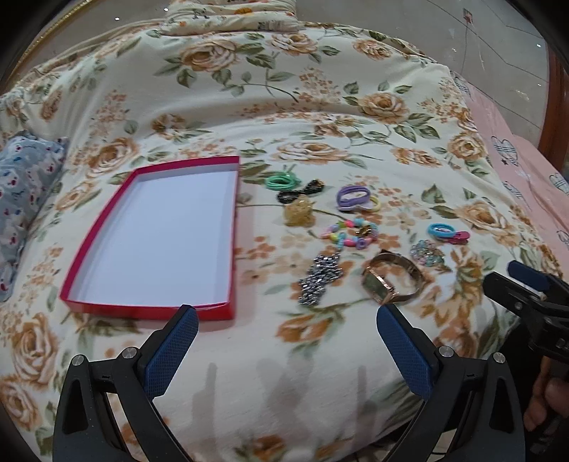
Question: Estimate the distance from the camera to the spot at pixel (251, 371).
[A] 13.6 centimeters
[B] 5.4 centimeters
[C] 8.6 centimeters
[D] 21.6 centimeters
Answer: A

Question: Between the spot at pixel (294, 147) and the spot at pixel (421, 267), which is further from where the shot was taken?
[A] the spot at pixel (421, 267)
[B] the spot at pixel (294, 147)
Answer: B

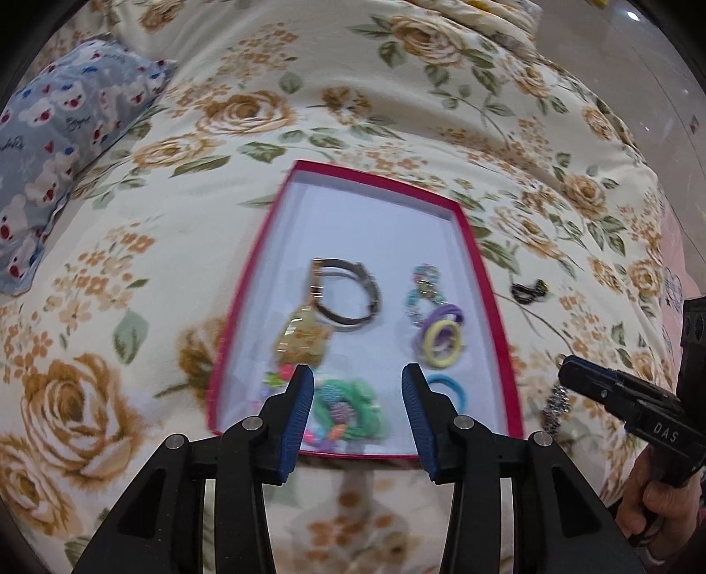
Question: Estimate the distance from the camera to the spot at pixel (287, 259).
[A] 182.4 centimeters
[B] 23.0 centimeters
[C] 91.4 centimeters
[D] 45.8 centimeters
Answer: B

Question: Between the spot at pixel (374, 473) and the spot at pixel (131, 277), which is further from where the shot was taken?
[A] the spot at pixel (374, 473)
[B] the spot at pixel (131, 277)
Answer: B

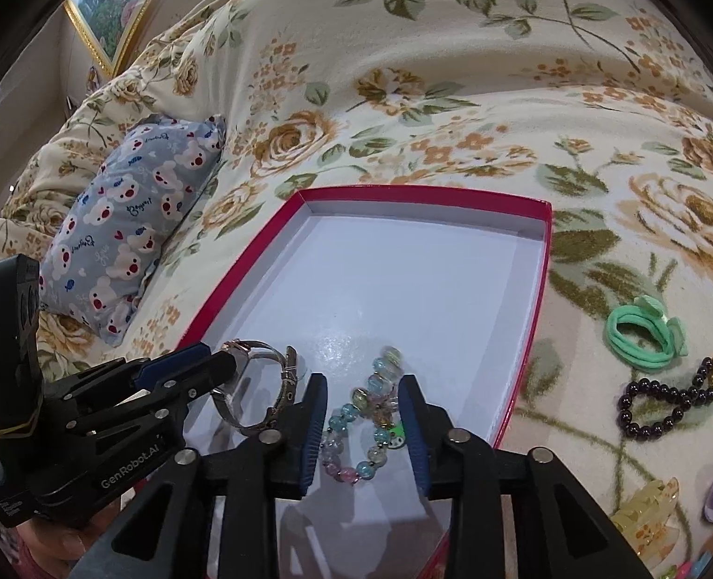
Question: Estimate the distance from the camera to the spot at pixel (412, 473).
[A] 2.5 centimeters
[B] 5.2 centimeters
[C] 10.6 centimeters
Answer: C

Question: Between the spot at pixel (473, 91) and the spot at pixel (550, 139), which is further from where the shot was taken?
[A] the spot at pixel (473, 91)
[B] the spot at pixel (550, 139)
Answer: A

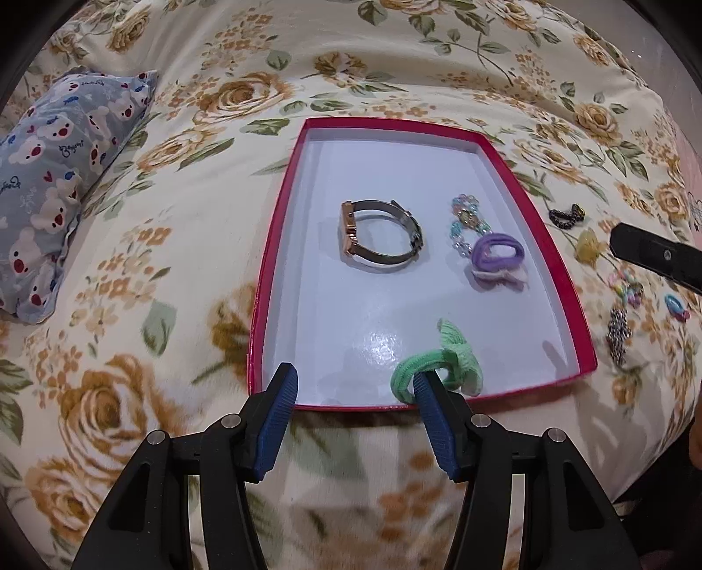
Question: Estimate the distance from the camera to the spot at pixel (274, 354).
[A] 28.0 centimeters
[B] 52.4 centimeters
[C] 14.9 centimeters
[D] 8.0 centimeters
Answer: C

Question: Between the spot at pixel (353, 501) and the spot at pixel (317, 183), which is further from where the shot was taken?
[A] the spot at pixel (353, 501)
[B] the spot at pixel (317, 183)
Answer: B

